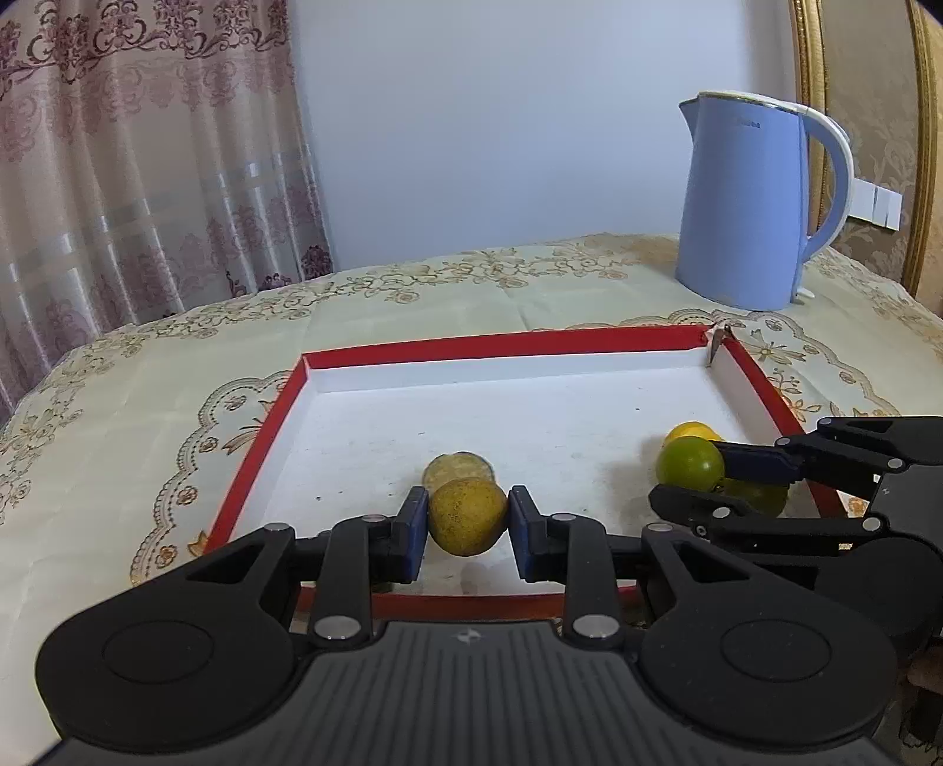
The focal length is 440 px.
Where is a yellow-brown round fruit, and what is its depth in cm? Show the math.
Pixel: (466, 509)
Edges: (467, 478), (467, 555)
Apparent size = 555 - 478 = 77 px
True size ≈ 2.5 cm
Depth = focal length * true size / apparent size = 440 * 2.5 / 77 = 14.3 cm
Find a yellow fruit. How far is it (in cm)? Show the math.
Pixel: (457, 464)
Edges: (422, 478), (488, 464)
Apparent size = sqrt((488 - 422)^2 + (478 - 464)^2) = 67 px
True size ≈ 3.1 cm
Depth = focal length * true size / apparent size = 440 * 3.1 / 67 = 20.4 cm
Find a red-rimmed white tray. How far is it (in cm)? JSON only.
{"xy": [571, 413], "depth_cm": 28.4}
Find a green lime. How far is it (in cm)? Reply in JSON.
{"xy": [689, 461], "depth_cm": 18.7}
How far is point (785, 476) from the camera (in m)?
0.160
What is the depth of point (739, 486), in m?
0.185
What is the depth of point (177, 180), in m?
0.713
